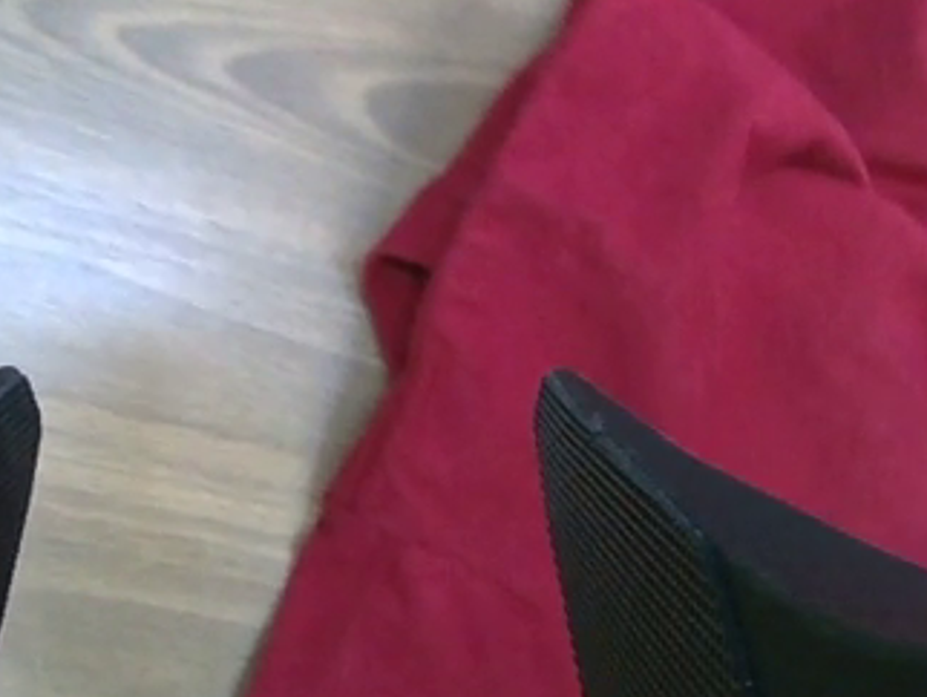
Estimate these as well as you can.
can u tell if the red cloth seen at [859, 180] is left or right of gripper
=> right
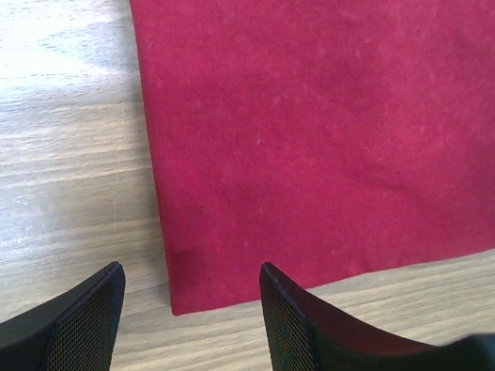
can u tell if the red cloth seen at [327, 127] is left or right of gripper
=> right
